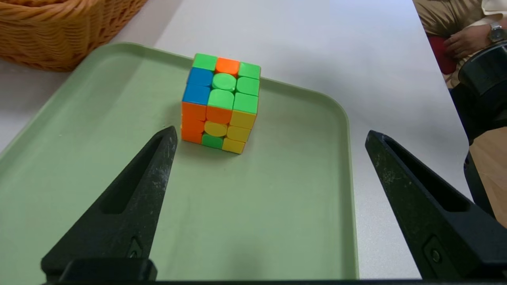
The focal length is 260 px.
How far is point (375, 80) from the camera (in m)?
0.34
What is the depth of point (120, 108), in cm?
23.5
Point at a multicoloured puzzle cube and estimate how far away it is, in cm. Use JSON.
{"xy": [220, 96], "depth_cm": 19.0}
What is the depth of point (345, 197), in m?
0.22
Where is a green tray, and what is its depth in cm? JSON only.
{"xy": [256, 222], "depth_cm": 20.1}
